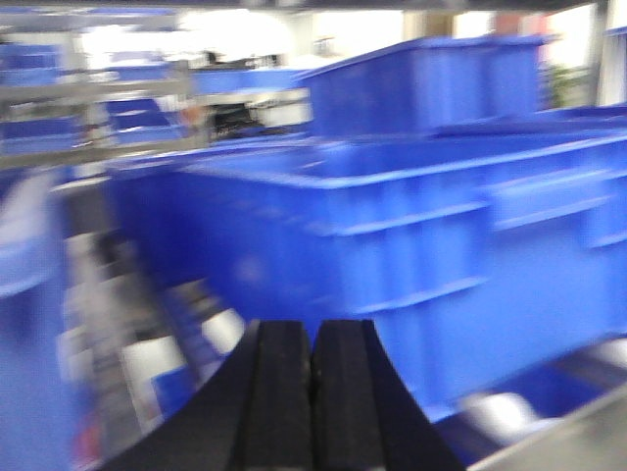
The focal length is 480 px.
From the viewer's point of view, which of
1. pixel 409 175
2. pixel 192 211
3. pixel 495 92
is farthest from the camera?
pixel 495 92

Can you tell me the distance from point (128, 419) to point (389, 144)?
49.8 cm

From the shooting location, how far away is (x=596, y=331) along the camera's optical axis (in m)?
0.39

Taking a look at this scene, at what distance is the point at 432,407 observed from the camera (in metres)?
0.32

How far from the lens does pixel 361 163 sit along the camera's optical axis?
745mm

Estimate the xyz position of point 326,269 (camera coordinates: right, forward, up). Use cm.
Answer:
(1.5, 30.7, -3.6)

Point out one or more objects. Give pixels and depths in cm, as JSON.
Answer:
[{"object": "blurred blue box", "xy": [411, 246], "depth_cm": 30.5}]

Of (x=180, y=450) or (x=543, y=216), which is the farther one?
(x=543, y=216)

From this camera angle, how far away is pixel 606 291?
0.39 meters

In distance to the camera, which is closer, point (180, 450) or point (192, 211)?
point (180, 450)

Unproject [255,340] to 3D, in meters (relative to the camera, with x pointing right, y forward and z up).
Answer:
(-0.010, 0.101, -0.027)

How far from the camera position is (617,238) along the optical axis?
377 millimetres

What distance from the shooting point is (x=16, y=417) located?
0.752ft

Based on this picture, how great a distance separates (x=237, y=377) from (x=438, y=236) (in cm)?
24.4

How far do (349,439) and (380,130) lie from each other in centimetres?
89.3

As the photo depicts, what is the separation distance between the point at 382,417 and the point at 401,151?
2.094ft

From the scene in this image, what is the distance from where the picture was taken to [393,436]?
72 millimetres

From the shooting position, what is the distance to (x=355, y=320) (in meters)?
0.11
